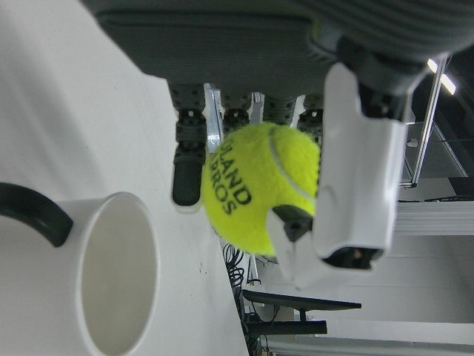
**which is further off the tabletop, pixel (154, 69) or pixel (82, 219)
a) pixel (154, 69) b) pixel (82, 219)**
a

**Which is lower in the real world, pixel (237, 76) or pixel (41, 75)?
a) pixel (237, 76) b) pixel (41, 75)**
b

